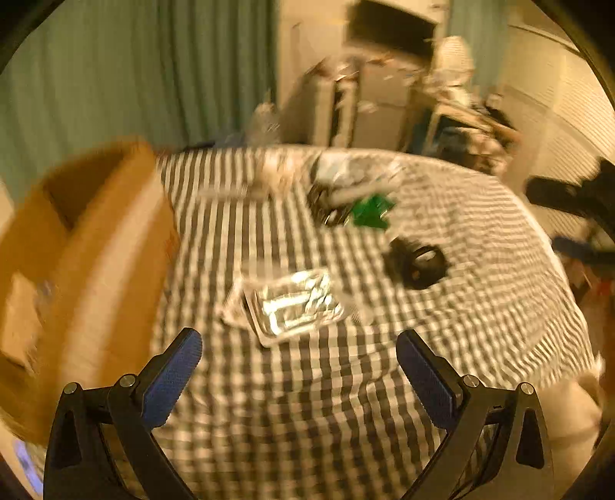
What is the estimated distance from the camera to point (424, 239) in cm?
30.8

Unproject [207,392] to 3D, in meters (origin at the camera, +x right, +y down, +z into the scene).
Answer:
(-0.082, 0.117, 0.179)

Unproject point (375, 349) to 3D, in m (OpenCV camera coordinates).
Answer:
(0.076, 0.084, 0.212)

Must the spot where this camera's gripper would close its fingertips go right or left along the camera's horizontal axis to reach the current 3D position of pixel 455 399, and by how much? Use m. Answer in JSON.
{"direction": "right", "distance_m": 0.051}

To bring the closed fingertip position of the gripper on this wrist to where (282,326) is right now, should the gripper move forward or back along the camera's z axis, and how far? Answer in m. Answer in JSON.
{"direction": "forward", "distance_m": 0.095}

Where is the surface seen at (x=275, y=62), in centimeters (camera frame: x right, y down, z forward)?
(-17.1, -150.8, 128.4)

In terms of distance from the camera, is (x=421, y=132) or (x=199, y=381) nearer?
(x=199, y=381)

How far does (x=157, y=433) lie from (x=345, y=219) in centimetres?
34.0

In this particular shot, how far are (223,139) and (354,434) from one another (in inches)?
66.82

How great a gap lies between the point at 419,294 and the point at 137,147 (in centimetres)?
34.9

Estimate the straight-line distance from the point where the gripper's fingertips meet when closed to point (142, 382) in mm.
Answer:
88

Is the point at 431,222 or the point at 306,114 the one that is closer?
the point at 431,222

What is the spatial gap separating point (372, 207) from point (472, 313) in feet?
0.656

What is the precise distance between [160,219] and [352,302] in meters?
0.222

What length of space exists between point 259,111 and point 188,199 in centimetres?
122.1

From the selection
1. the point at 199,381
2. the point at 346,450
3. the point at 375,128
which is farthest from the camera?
the point at 375,128

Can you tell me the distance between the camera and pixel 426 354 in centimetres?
7.8

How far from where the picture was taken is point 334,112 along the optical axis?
1322 millimetres

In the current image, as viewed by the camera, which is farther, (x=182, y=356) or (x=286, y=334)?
(x=286, y=334)

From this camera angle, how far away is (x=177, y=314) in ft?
0.741

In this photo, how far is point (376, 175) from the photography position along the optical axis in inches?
12.92

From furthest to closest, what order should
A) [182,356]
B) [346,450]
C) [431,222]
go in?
[431,222], [346,450], [182,356]

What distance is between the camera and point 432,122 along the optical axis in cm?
132.6

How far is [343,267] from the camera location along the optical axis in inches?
10.74

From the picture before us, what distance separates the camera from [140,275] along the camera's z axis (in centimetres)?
18.0

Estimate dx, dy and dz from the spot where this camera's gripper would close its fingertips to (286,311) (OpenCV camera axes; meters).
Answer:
(-0.012, 0.014, 0.105)

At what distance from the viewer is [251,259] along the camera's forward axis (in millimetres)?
276
